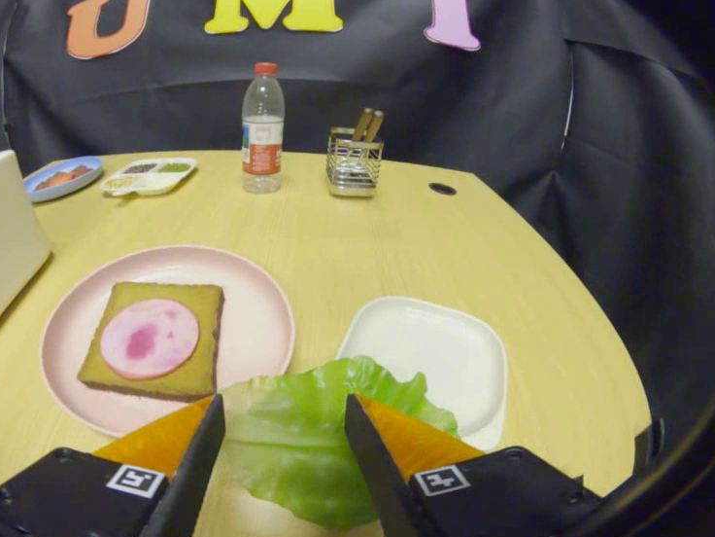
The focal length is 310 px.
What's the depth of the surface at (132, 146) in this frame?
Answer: 0.639 m
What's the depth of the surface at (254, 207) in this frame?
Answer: 0.424 m
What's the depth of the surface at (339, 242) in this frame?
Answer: 0.376 m
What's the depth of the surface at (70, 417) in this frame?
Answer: 0.118 m
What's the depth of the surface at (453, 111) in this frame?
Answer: 0.747 m
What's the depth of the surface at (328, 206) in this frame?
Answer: 0.459 m
